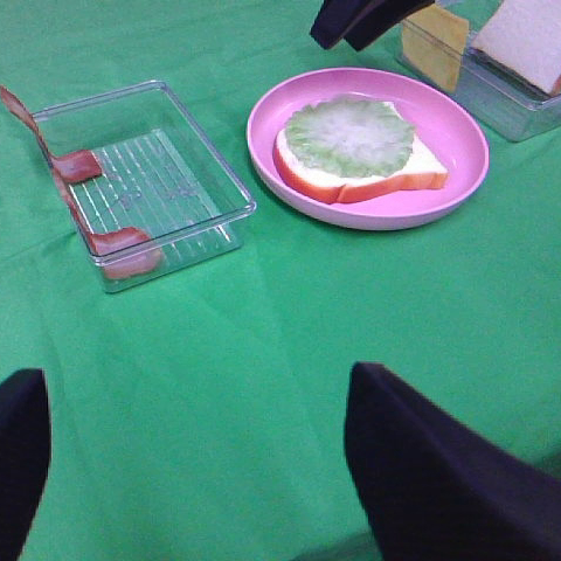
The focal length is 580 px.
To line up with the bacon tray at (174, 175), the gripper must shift left.
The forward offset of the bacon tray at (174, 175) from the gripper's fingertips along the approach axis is 41.9 cm.
